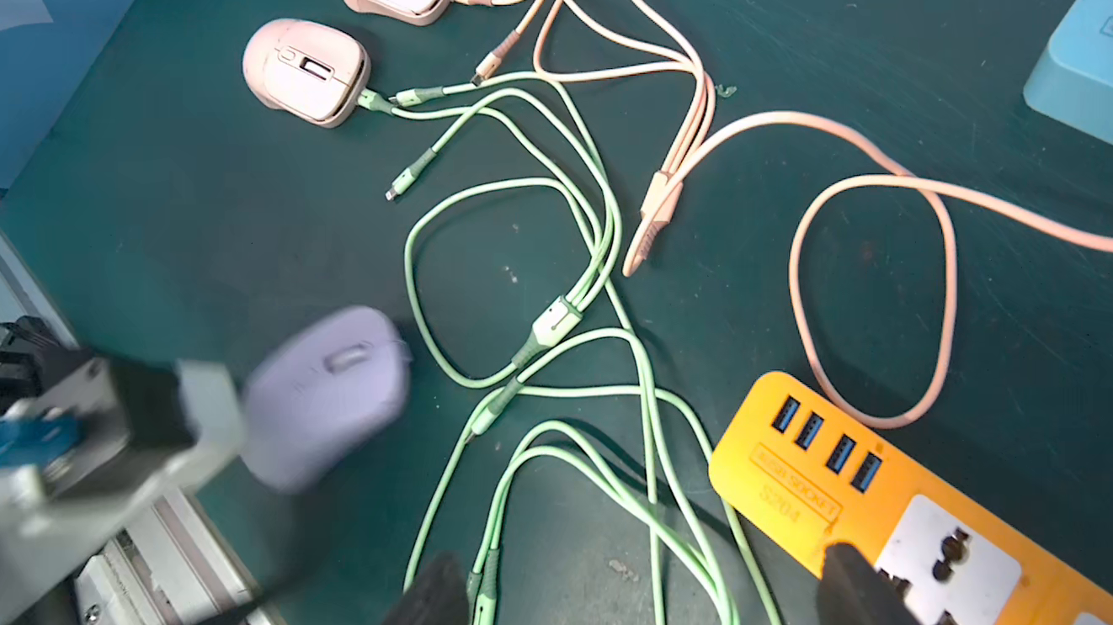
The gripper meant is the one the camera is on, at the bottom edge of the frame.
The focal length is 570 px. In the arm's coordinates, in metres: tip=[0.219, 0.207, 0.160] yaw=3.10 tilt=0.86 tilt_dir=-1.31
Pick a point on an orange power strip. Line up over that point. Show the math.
Orange power strip: pixel (799, 460)
Where the gripper would land: (753, 532)
Offset right in the picture ≈ 0.022 m
Offset up in the picture ≈ 0.025 m
Picture right, in the arm's axes = (cos(yaw), sin(yaw)) = (cos(3.10), sin(3.10)) = (-0.999, 0.042)
Picture up, in the arm's axes = (-sin(yaw), cos(yaw)) = (-0.042, -0.999)
Move = offset right * picture right + offset up * picture up = 0.022 * (-0.999, 0.042) + 0.025 * (-0.042, -0.999) = (-0.023, -0.024) m
New position = tip + move = (0.219, 0.207) + (-0.023, -0.024) = (0.196, 0.183) m
Length of the move = sqrt((-0.023)^2 + (-0.024)^2) = 0.033 m
Lined up to begin with (within 0.02 m)? 0.033 >= 0.02, so no
